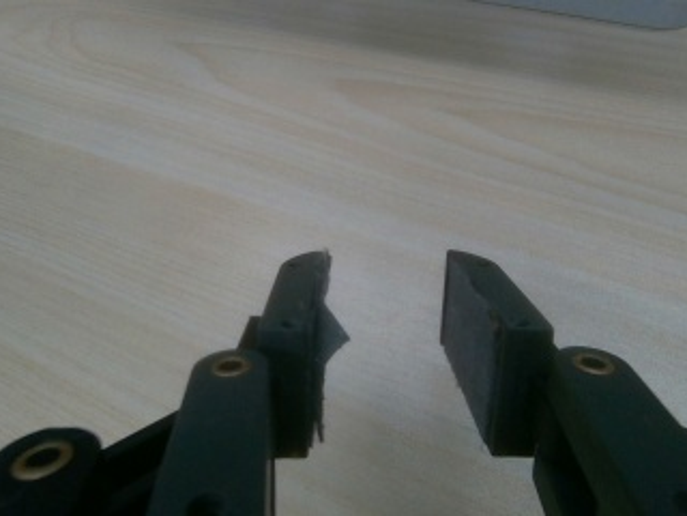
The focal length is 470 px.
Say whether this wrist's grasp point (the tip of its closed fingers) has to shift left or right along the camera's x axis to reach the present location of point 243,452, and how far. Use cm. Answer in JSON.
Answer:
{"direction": "left", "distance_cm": 2.0}

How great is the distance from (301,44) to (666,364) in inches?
7.30

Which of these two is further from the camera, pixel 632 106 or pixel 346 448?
pixel 632 106

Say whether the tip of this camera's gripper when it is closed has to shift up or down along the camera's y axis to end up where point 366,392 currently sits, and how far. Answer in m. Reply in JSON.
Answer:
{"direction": "down", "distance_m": 0.034}

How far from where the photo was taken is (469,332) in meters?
0.09

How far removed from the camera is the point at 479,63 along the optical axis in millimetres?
188

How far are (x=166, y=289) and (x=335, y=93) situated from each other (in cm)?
10.3

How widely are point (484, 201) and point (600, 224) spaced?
37 millimetres

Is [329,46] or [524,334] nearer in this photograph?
[524,334]

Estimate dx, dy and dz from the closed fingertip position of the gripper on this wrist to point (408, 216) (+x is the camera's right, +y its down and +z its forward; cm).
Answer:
(1.4, -2.1, 5.2)

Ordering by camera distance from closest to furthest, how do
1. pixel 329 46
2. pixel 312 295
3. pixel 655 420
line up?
pixel 655 420
pixel 312 295
pixel 329 46

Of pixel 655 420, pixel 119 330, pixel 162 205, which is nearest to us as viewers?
pixel 655 420

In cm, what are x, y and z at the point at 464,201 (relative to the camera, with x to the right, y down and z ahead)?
(4.2, -2.0, 16.3)

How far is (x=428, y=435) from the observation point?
13.2 cm

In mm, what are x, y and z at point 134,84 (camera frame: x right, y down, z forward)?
(-97, -80, 215)

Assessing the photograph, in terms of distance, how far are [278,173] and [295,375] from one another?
0.12 meters

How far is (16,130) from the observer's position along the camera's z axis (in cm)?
21.4

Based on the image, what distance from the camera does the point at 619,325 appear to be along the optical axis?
0.451ft

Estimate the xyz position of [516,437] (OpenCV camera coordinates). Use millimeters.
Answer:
(29, 30, 78)

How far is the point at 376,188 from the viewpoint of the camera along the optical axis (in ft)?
0.56

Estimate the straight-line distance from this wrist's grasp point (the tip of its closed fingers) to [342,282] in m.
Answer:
0.04

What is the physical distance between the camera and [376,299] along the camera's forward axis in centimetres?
15.2

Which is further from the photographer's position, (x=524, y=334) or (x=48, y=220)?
(x=48, y=220)

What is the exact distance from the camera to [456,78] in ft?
0.61

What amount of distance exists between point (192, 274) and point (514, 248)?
11.1 cm

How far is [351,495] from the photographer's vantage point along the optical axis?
0.13m

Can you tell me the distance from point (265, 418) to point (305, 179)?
0.13 m
